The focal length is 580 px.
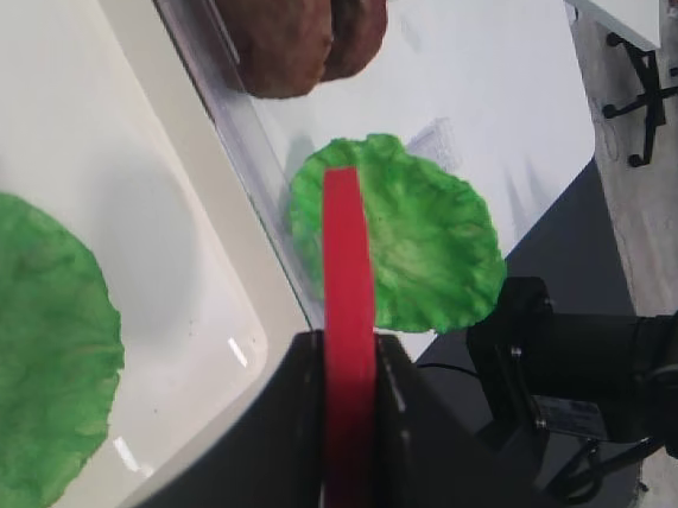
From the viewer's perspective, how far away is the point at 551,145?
0.52 m

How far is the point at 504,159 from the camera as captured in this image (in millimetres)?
465

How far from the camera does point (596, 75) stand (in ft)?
7.18

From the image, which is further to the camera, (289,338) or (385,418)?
(289,338)

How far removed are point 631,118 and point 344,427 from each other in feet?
8.55

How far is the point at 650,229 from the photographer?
2.48 meters

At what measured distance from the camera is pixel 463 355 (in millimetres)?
447

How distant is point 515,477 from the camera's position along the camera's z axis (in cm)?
7.1

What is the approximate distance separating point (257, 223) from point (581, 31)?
2.21 m

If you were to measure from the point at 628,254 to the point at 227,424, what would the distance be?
238.7 cm

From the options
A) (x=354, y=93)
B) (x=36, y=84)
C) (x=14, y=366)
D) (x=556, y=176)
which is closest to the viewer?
(x=14, y=366)

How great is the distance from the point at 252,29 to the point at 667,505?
2818mm

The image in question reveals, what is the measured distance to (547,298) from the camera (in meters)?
0.48

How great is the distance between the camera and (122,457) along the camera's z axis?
0.797 ft

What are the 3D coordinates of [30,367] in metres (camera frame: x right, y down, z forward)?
(-0.103, 0.038, 0.200)

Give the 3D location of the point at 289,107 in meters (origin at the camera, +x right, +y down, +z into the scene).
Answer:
(-0.027, -0.079, 0.308)

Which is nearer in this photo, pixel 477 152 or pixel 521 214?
pixel 477 152

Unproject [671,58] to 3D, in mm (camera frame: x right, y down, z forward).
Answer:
(1335, -785, 2311)

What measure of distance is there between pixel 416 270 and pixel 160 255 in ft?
0.40

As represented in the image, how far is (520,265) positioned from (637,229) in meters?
2.13

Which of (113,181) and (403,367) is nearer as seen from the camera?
(403,367)

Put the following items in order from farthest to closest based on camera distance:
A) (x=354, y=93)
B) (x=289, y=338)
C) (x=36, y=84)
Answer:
1. (x=354, y=93)
2. (x=289, y=338)
3. (x=36, y=84)

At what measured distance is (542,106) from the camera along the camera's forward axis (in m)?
0.51
